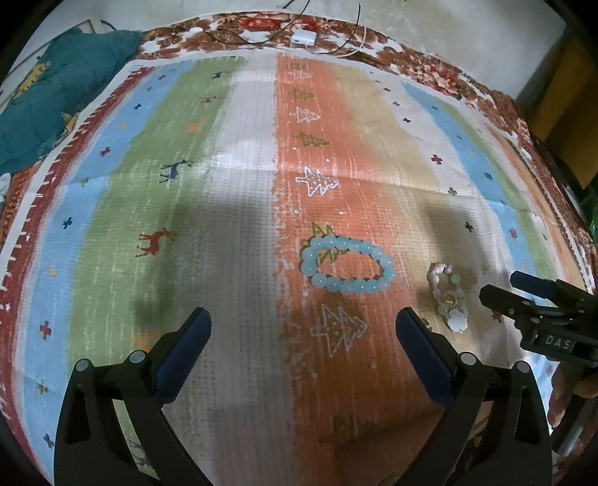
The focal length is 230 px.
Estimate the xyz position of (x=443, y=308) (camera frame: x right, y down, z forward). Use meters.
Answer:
(0.128, 0.056, 0.176)

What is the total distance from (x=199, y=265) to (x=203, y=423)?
113 millimetres

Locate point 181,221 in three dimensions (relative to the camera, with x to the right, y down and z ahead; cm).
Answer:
(-10.1, -2.2, 17.0)

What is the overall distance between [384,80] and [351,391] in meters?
0.60

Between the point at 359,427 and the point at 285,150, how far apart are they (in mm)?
260

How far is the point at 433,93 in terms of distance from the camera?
0.47 meters

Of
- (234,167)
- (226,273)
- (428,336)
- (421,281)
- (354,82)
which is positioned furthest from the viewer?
(354,82)

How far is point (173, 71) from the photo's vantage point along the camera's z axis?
31.0cm

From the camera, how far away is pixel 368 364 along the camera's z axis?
144 millimetres

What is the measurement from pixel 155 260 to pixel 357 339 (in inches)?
6.40

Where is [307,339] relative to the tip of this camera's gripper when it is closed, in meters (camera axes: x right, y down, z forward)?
(0.003, 0.028, 0.016)

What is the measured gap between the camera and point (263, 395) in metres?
0.12

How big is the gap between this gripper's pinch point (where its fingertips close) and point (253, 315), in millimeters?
39

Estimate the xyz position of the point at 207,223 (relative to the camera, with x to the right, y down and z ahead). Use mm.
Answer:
(-77, -19, 174)

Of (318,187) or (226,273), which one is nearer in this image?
(226,273)

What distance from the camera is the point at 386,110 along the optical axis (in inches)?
13.12

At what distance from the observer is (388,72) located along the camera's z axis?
46.3 centimetres

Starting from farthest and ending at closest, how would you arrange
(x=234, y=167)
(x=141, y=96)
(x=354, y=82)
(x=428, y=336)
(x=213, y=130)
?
(x=354, y=82) > (x=141, y=96) > (x=213, y=130) > (x=234, y=167) > (x=428, y=336)

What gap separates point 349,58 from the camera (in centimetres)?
44.9

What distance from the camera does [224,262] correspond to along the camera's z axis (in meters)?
0.16

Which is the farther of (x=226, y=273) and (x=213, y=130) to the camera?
(x=213, y=130)

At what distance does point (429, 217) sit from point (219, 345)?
0.772 ft

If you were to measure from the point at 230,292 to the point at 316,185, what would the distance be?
4.98 inches

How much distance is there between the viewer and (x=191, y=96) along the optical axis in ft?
0.87

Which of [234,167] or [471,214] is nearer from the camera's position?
[234,167]

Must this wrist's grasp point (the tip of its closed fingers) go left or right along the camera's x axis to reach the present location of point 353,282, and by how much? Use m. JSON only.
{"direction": "right", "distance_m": 0.039}

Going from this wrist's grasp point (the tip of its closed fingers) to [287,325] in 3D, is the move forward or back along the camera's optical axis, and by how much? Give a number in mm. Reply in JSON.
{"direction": "forward", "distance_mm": 19}
